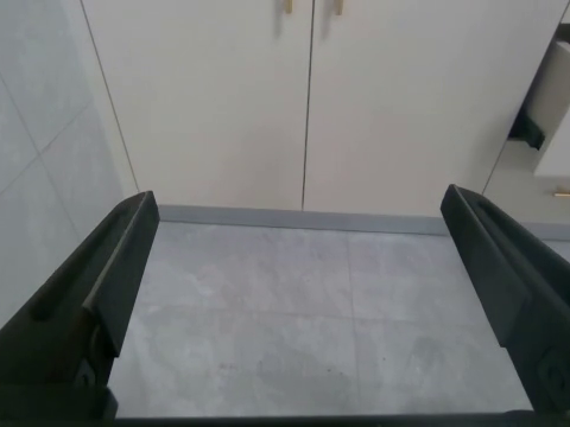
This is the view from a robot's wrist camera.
Tell me how far into the scene the surface at (x=210, y=332) sits, measured from the camera.
about 80.4 centimetres

What's the camera's distance to the surface at (x=468, y=313)?
about 86.5 centimetres

Tell me the distance from the viewpoint to the surface at (x=413, y=319).
about 85.1 centimetres

Checking: how far is the surface at (x=56, y=182) from my camera right now?
about 66.7 centimetres

Which lies at the greater depth: the surface at (x=219, y=240) or the surface at (x=229, y=157)?
the surface at (x=219, y=240)

